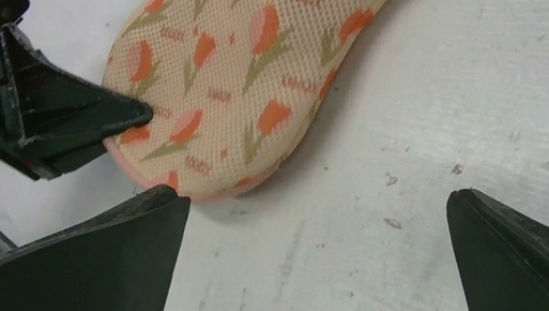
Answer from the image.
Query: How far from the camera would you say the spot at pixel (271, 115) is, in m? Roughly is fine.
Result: Estimated at 0.26m.
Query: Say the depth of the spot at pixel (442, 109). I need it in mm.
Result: The spot at pixel (442, 109) sits about 242mm away.
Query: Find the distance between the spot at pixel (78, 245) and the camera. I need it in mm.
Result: The spot at pixel (78, 245) sits about 98mm away.
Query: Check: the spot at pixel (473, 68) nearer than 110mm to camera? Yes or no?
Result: no
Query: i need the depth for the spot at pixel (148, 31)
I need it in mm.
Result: The camera is 327mm from the spot at pixel (148, 31).
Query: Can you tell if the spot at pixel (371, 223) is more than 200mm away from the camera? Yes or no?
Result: yes
